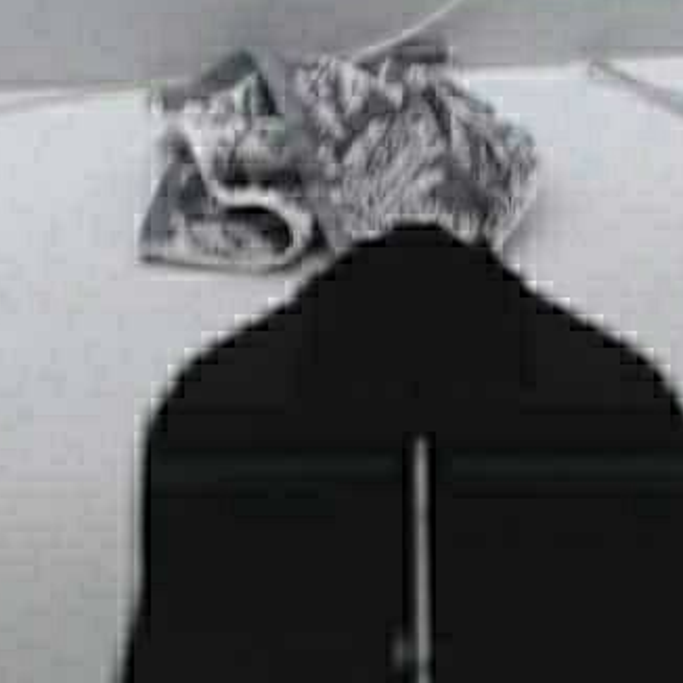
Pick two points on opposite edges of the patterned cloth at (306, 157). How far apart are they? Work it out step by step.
True size ~ 20.9 cm
Edges: (158, 165), (533, 146)
Apparent size = sqrt((533 - 158)**2 + (165 - 146)**2) = 375 px
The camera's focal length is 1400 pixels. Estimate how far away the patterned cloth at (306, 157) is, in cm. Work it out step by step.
Distance from the camera = focal length * true size / apparent size = 1400 * 20.9 / 375 = 78.0 cm
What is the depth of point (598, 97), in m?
0.885
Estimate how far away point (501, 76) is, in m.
0.889
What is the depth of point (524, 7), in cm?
87.0
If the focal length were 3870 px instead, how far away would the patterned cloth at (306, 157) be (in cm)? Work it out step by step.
Distance from the camera = focal length * true size / apparent size = 3870 * 20.9 / 375 = 215.7 cm
